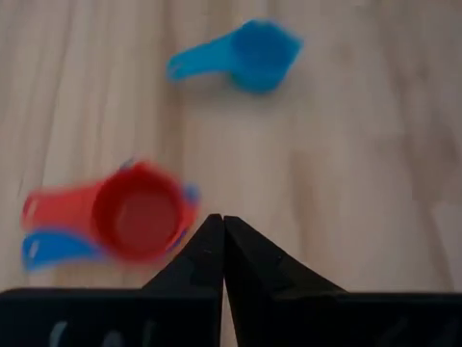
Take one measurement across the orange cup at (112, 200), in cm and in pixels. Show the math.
Physical span ≈ 6.1 cm
Edges: (99, 244), (122, 170)
Apparent span = √((122 - 99)² + (244 - 170)²) = 77 px
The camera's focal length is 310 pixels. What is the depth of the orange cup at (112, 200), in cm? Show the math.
Distance = focal length × physical span / apparent span = 310 × 6.1 / 77 = 24.6 cm
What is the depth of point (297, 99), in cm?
35.5
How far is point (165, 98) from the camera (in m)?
0.352
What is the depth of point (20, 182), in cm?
31.5
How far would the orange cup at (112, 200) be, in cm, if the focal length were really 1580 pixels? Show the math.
Distance = focal length × physical span / apparent span = 1580 × 6.1 / 77 = 125.2 cm
